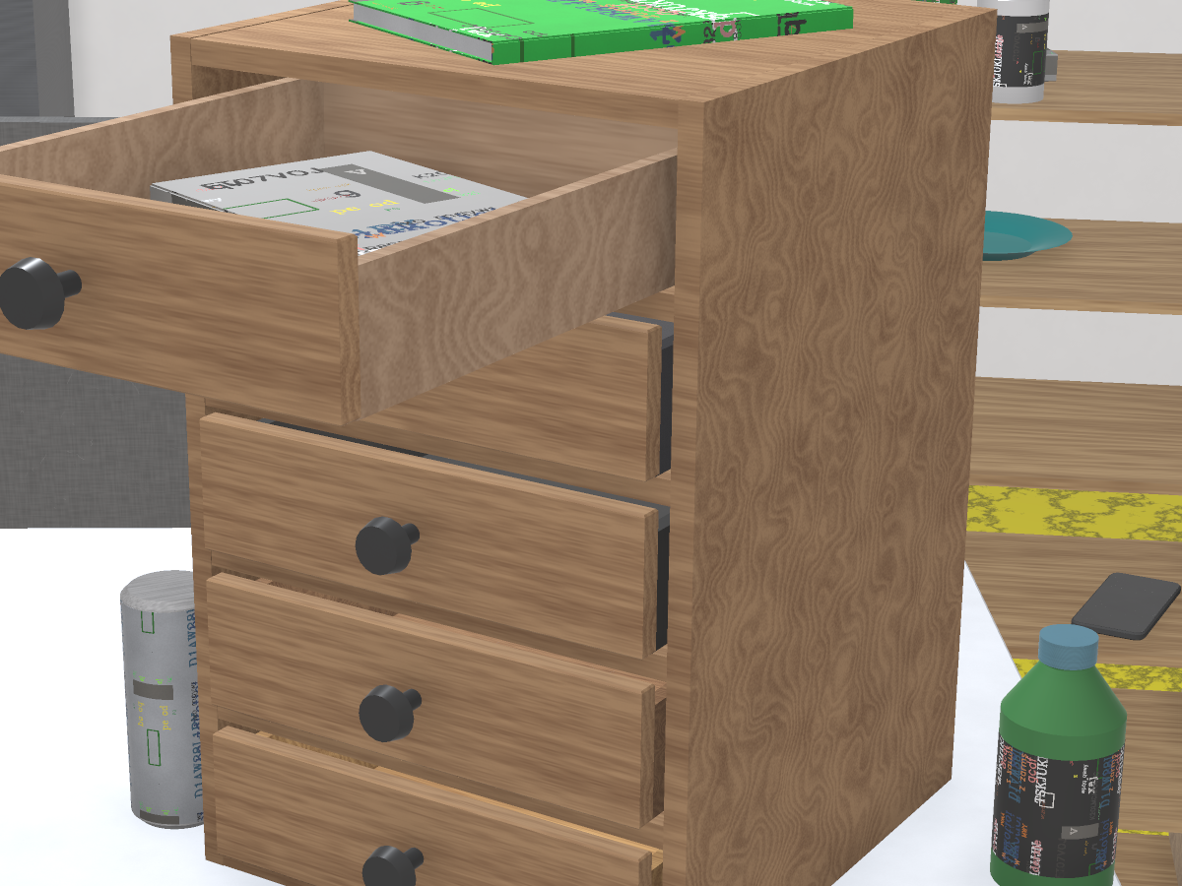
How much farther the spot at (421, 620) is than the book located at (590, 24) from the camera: 0.21 meters.
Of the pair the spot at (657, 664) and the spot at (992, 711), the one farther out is the spot at (992, 711).
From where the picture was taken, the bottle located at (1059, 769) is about 1.30 meters away.
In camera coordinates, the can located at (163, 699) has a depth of 1.37 meters.
